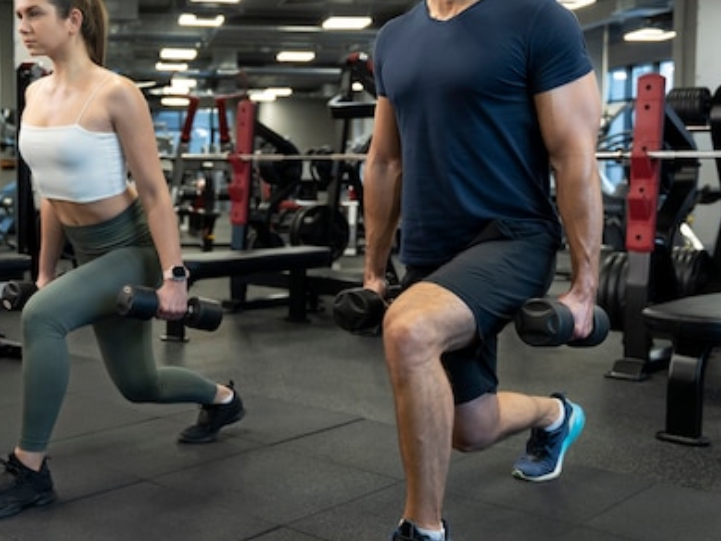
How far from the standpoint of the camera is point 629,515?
2.26m

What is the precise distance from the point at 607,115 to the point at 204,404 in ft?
22.1

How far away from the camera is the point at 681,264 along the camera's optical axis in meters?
4.03

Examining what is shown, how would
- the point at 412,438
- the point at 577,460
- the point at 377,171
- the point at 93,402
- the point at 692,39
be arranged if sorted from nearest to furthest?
1. the point at 412,438
2. the point at 377,171
3. the point at 577,460
4. the point at 93,402
5. the point at 692,39

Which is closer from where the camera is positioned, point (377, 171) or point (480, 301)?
point (480, 301)

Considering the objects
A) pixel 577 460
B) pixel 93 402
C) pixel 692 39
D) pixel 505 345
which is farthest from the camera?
pixel 692 39

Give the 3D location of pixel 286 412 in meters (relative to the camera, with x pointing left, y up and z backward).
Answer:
(0.26, -0.49, -3.17)

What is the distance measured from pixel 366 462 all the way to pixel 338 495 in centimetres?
30

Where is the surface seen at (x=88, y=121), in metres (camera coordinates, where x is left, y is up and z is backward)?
(0.64, 0.35, -2.13)

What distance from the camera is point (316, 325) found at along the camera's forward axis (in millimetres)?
5136

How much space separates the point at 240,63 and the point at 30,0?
17852 mm

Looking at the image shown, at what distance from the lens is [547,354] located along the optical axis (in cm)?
440

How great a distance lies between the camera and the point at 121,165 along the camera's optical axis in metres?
2.21

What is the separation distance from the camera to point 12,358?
399 cm

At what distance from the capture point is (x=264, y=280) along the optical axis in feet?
18.8

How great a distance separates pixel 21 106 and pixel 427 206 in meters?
4.39

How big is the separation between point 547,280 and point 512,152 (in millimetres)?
263

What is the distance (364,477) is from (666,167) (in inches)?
91.3

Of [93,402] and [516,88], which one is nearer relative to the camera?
[516,88]

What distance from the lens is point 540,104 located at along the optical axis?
1753mm

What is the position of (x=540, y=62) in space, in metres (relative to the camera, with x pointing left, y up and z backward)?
(-0.33, 0.39, -1.72)

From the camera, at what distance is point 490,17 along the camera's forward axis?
1.75 m
